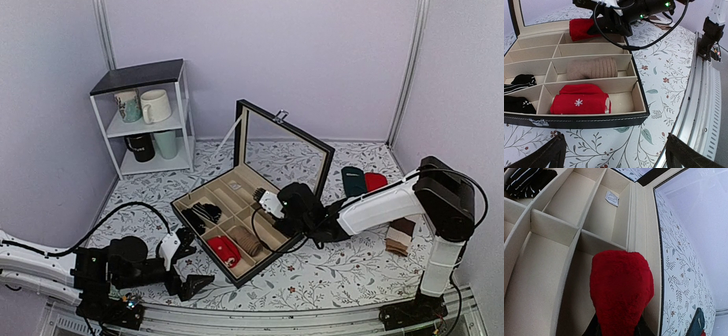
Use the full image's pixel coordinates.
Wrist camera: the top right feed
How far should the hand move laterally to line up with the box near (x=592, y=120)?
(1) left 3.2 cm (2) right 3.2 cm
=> (1) left 3.2 cm
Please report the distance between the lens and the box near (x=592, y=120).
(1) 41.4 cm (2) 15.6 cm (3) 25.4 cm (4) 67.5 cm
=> (2) 15.6 cm
